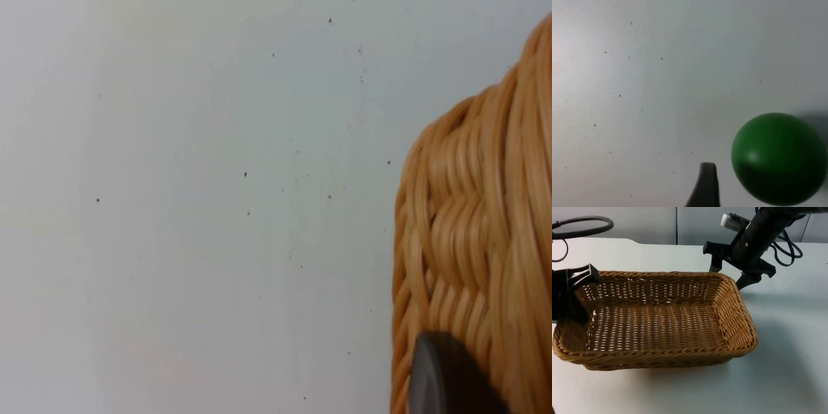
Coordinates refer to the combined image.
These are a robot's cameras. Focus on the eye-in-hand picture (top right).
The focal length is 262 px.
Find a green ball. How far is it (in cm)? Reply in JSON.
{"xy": [778, 157], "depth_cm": 11.0}
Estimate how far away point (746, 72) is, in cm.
15.3
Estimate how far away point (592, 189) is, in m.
0.205
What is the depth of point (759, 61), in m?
0.150
